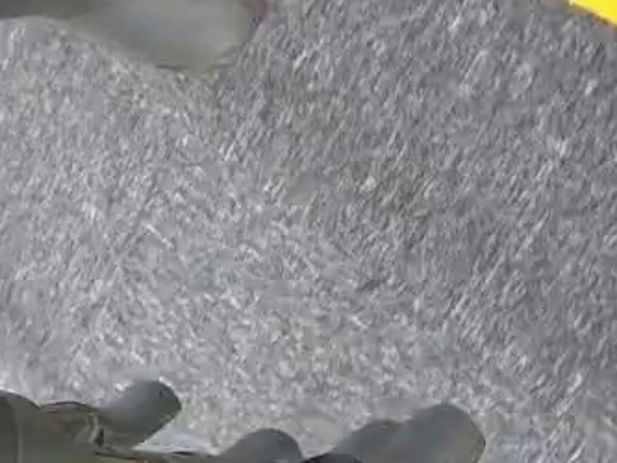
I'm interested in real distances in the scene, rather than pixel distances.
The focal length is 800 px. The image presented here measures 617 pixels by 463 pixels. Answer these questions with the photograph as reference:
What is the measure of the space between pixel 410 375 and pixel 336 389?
89 mm

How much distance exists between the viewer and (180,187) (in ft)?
3.125

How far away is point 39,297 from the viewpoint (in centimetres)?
109.7

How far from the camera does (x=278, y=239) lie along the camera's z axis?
2.899 feet

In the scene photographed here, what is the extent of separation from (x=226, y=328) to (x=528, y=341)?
1.141ft

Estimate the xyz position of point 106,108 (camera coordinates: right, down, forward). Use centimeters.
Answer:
(-25.8, -15.7, 100.7)

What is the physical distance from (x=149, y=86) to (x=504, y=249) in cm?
47.4

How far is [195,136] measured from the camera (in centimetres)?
93.7

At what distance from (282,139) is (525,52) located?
27.1 centimetres

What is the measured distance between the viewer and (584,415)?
2.388 feet

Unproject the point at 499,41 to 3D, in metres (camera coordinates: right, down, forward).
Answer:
(0.174, -0.175, 0.746)

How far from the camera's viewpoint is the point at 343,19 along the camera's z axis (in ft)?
2.713

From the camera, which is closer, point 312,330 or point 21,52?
point 312,330

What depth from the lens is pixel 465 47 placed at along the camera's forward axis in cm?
76.3

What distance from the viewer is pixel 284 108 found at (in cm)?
87.0

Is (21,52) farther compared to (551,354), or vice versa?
(21,52)

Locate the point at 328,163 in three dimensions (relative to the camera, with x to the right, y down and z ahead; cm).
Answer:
(2.0, -7.1, 84.7)

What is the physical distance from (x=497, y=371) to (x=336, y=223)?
0.720 feet

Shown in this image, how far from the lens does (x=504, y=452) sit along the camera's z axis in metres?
0.767

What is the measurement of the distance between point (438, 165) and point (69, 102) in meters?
0.521
